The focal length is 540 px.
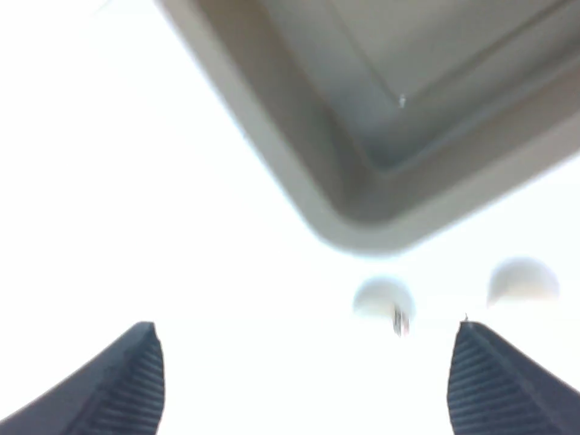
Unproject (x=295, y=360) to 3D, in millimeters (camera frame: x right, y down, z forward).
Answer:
(3, 86, 326)

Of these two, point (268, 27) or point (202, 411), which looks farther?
point (202, 411)

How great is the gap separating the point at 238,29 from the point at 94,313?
0.667 ft

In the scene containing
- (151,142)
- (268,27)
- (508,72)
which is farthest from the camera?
(151,142)

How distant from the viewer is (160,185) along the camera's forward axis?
0.338 meters

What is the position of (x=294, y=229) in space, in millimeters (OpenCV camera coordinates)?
(3, 7, 321)

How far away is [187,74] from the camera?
33.0cm

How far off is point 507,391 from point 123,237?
0.293 metres

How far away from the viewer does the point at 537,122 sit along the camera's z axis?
0.758 ft

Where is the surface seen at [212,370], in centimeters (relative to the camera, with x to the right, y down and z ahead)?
(-4.8, 9.5, 33.8)

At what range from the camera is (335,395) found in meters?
0.322

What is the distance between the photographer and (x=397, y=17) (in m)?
0.300

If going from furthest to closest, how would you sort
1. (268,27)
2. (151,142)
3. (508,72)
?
(151,142) → (268,27) → (508,72)

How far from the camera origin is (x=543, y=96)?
0.274 m

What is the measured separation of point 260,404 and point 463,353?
247mm

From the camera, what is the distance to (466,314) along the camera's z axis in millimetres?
303

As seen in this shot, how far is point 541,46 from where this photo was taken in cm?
28.5

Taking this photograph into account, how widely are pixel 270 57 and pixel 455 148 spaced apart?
4.24 inches

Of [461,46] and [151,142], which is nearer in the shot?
[461,46]

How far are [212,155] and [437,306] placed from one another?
0.158 m

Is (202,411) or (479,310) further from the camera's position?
(202,411)

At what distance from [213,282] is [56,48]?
177 millimetres

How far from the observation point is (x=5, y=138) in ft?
1.181
